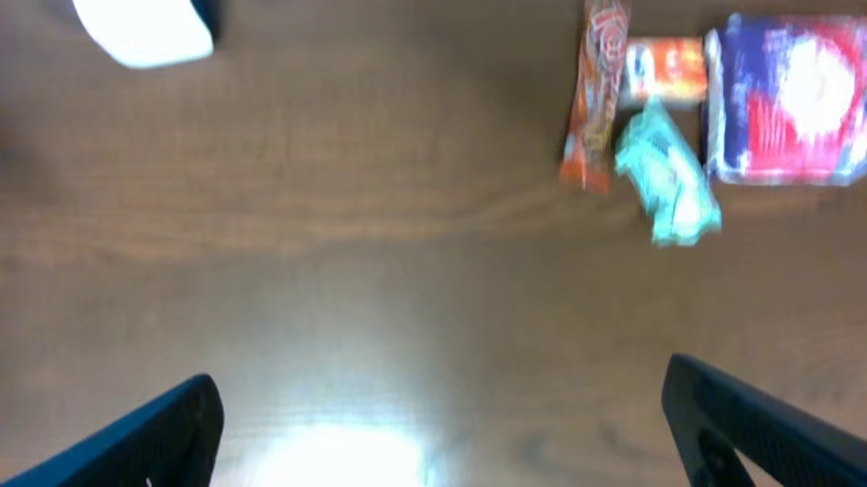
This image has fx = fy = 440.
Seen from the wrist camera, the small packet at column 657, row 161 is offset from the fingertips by 19 cm to the right.
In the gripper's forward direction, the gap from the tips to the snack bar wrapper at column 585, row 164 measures 31 cm.
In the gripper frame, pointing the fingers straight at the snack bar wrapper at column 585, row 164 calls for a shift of 14 cm to the right and 3 cm down.
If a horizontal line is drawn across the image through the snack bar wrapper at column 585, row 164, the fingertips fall below it.
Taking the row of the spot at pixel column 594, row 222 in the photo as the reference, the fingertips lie below it.
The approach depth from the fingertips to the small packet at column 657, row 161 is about 29 cm.
